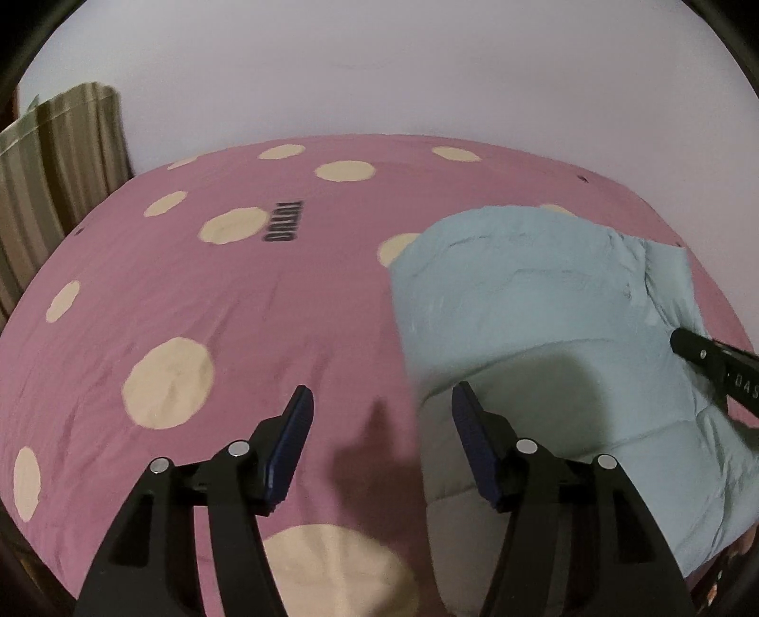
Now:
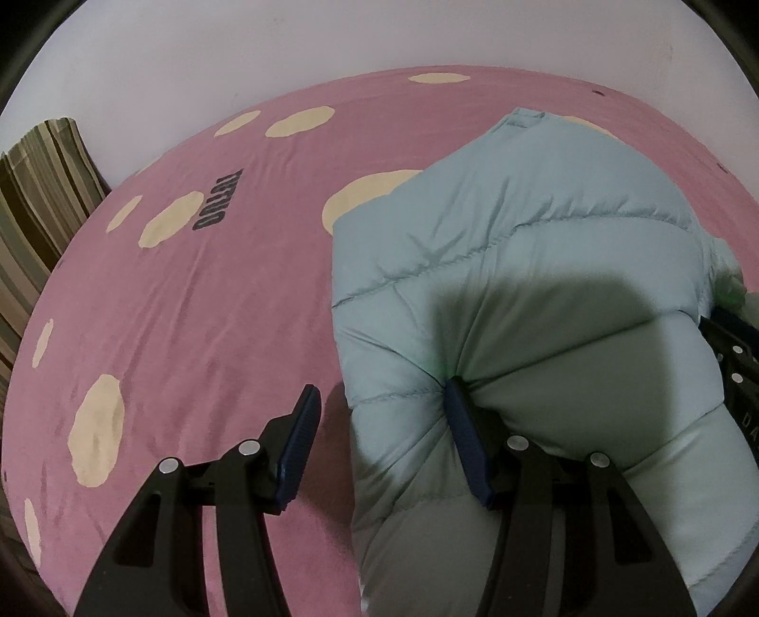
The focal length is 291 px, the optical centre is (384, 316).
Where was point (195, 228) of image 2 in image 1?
[265, 240]
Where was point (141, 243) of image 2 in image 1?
[204, 238]
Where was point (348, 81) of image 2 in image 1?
[381, 139]
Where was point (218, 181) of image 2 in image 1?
[280, 204]
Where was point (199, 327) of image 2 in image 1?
[290, 314]
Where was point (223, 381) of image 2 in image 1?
[318, 350]
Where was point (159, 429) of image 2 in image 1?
[254, 379]
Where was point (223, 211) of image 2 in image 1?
[292, 233]
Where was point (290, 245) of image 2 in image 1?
[358, 273]
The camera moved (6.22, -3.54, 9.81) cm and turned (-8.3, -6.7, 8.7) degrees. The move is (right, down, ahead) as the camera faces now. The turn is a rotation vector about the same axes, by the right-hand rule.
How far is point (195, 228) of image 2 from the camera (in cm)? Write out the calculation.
Match in image 1: (265, 240)
Lens distortion: too large to triangulate
Depth ~ 23.2 cm
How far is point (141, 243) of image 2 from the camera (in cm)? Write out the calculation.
Match in image 1: (204, 238)
Lens distortion: too large to triangulate
Depth ~ 25.0 cm
